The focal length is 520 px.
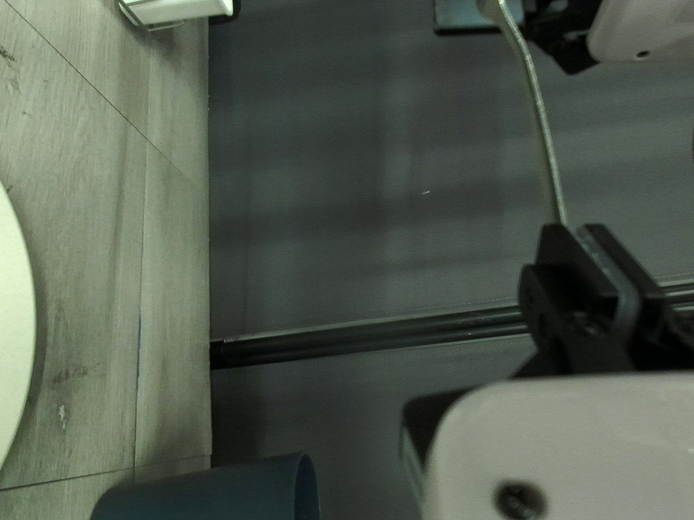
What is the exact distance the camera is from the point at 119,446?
0.42m

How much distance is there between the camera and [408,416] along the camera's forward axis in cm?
10.5

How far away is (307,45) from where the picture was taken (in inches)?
30.26

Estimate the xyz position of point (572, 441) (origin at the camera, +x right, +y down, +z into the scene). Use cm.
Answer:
(3.2, 2.6, 7.3)

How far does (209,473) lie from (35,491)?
0.11m

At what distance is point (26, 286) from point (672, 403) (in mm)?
331

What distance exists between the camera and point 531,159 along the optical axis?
0.70 meters

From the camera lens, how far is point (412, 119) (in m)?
0.73

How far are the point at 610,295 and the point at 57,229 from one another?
0.38 m

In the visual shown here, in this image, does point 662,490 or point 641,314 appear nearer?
point 662,490

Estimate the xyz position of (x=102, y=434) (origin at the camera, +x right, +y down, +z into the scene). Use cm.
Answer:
(-18.4, 13.2, 40.3)

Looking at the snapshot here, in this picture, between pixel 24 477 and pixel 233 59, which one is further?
pixel 233 59

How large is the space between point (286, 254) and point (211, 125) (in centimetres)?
22.4

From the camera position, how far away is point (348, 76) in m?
0.75

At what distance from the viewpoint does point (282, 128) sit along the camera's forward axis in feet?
2.46

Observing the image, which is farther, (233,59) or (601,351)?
(233,59)

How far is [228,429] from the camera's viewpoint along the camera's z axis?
2.223 ft
